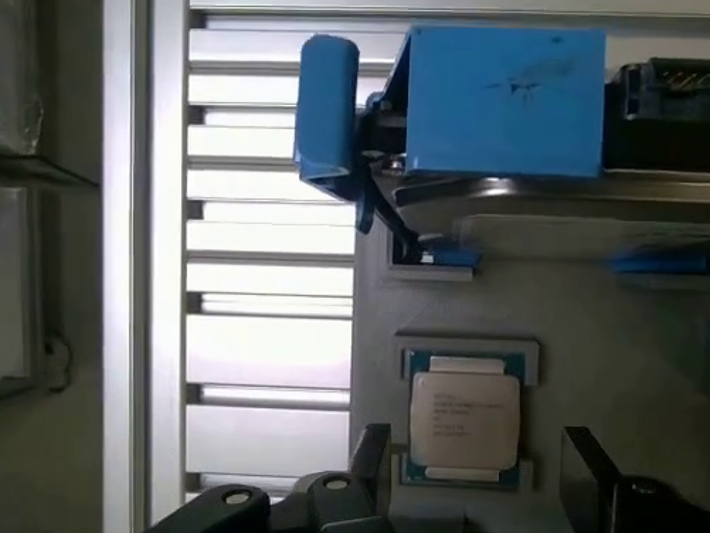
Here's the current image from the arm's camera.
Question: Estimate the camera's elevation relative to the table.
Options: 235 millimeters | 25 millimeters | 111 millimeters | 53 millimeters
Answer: 235 millimeters

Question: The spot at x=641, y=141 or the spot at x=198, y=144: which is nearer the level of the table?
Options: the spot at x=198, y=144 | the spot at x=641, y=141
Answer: the spot at x=198, y=144

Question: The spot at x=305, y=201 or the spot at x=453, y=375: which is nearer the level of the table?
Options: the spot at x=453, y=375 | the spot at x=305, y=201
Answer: the spot at x=305, y=201

